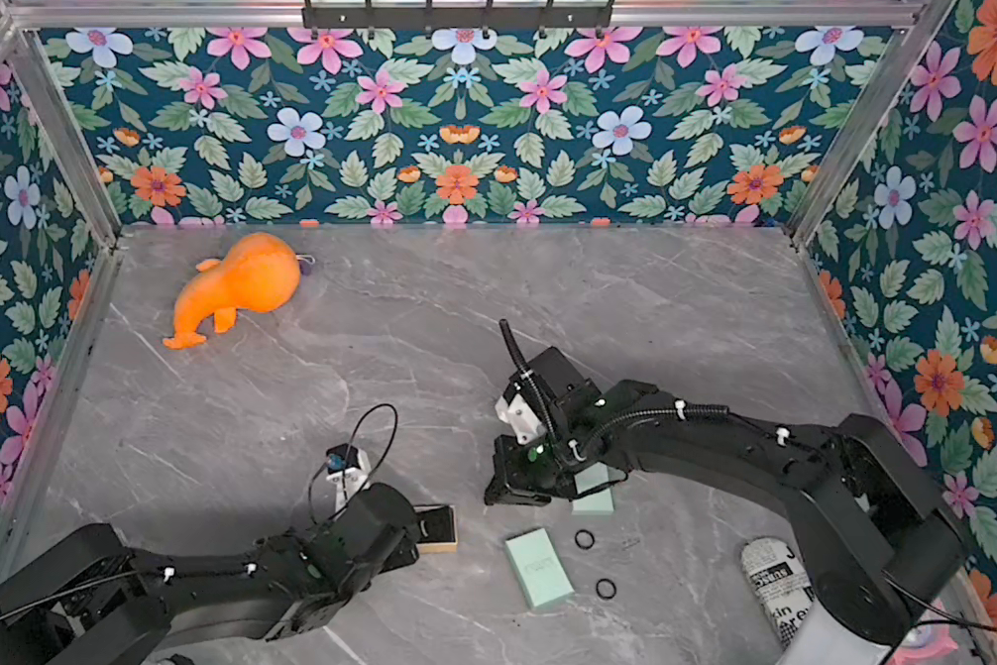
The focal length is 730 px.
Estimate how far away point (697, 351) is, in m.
1.07
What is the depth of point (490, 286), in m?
1.15
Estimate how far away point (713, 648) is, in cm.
82.0
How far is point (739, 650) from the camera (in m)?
0.82
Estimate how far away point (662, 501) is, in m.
0.93
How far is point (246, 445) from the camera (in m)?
0.98
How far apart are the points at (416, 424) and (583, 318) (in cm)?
31.7
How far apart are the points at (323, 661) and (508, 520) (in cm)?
27.4
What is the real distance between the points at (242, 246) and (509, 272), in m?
0.42
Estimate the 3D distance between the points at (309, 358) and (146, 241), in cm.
38.8
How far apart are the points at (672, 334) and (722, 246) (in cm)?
21.5
